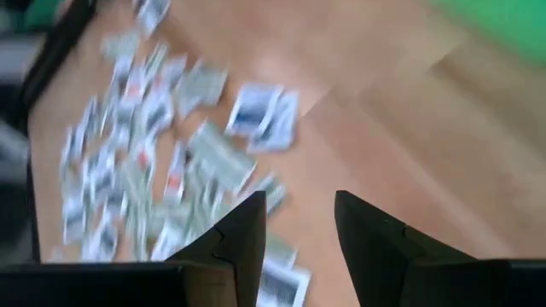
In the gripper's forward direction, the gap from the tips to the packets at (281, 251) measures 0.09 m.
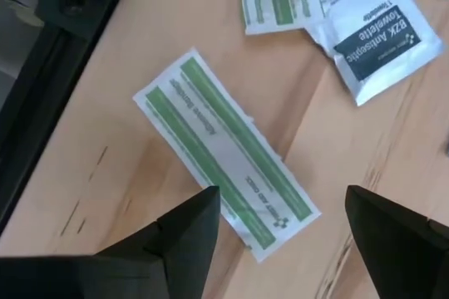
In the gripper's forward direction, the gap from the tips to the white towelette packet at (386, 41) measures 0.03 m.
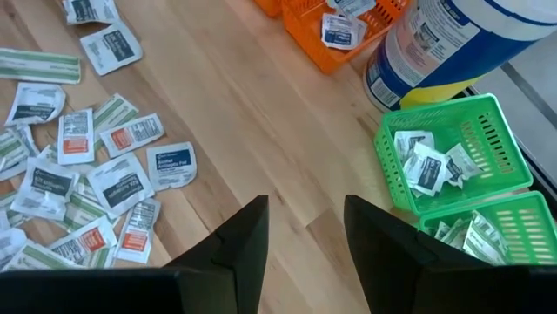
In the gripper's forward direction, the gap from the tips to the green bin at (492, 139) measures 0.23 m.
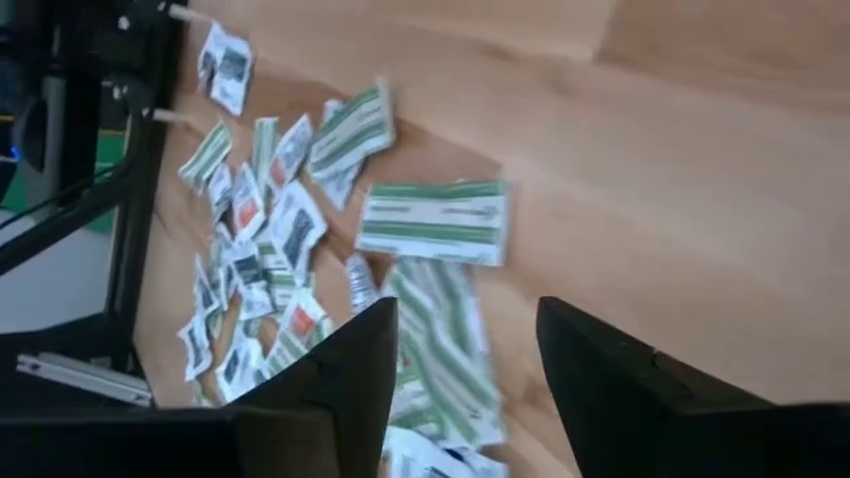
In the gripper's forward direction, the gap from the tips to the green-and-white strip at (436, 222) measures 0.09 m.
